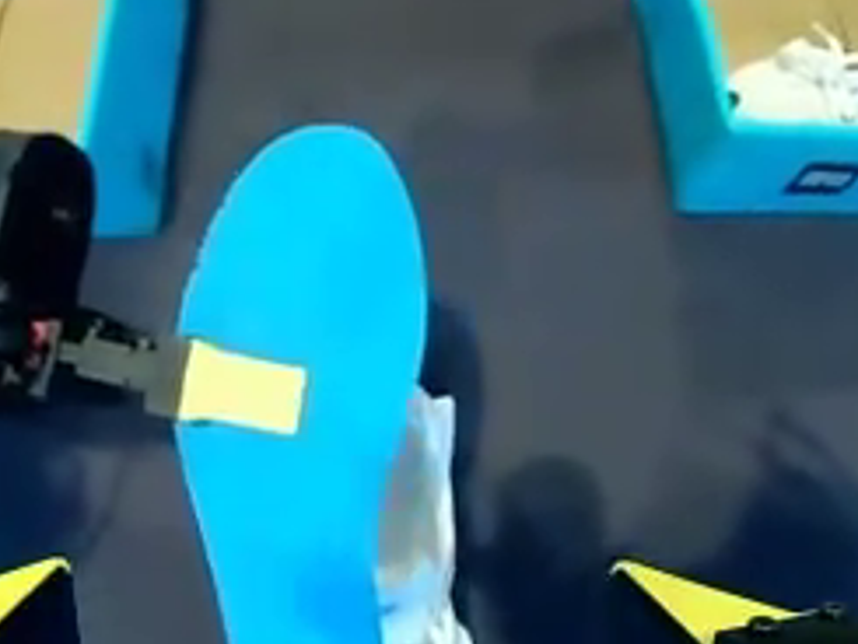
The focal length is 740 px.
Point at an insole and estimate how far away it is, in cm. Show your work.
Location: (313, 260)
Endpoints: (175, 434), (394, 457)
Apparent span = √((394 - 175)² + (457 - 434)²) = 220 px
Physical span ≈ 7.7 cm
Distance = focal length × physical span / apparent span = 740 × 7.7 / 220 = 25.9 cm
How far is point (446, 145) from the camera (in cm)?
56.9
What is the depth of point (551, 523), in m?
0.49
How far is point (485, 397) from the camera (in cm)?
51.6
